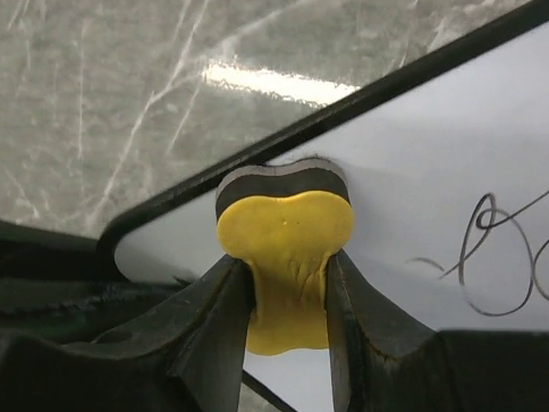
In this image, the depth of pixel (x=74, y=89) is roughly 330 millimeters.
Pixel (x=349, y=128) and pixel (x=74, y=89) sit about 266 millimeters from each other.
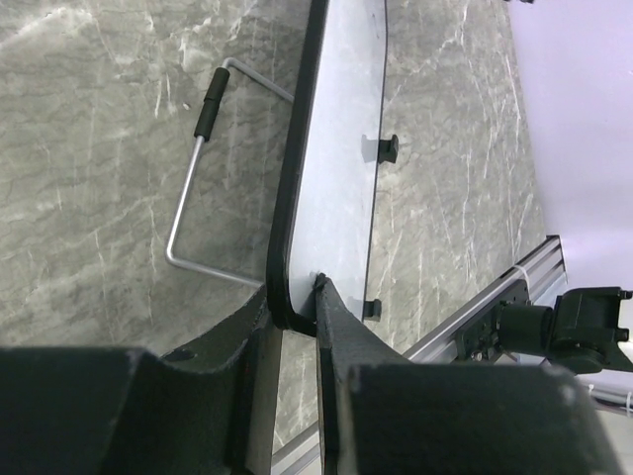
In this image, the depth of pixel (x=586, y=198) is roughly 648 millimeters.
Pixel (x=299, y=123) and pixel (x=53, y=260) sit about 157 millimeters from each other.
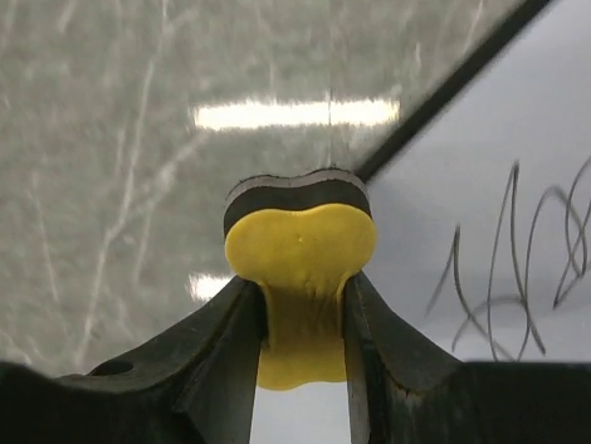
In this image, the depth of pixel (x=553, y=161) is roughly 261 millimeters.
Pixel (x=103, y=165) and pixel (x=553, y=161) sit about 290 millimeters from each other.
